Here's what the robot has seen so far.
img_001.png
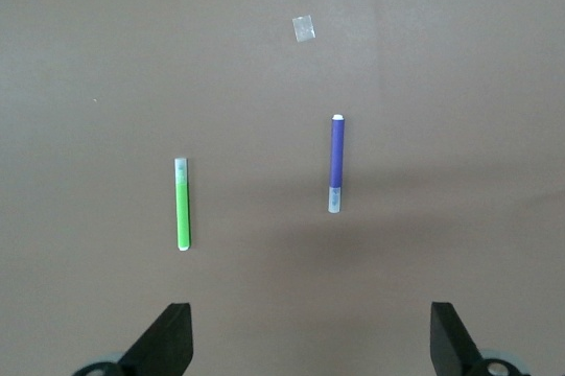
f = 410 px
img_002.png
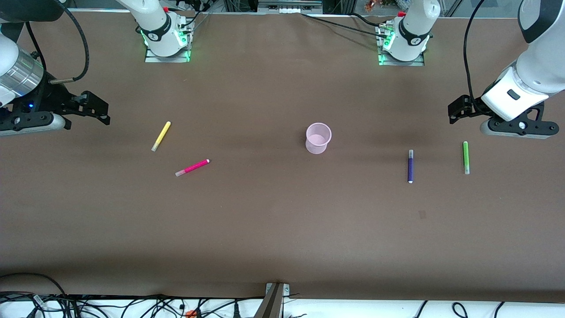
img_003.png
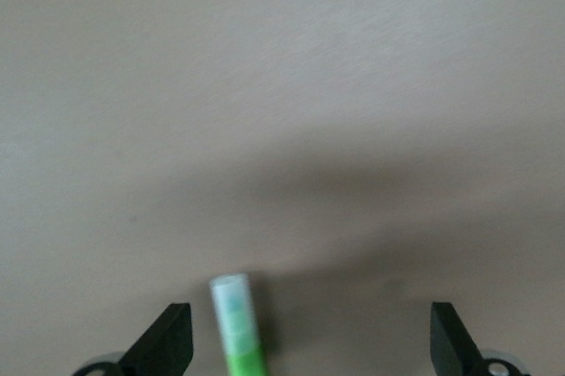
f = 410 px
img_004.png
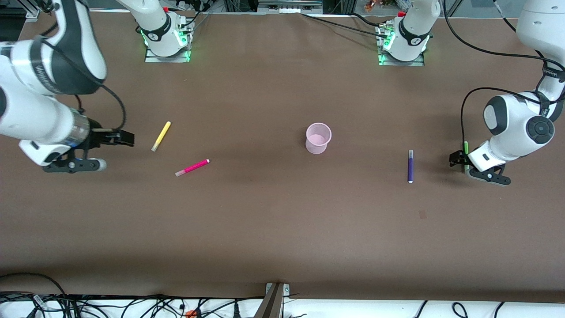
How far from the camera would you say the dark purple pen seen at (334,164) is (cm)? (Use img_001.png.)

54.5cm.

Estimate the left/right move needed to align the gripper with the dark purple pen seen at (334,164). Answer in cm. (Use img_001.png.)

0.6cm to the right or so.

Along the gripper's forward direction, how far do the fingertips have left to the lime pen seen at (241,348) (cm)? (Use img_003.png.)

1.7cm forward.

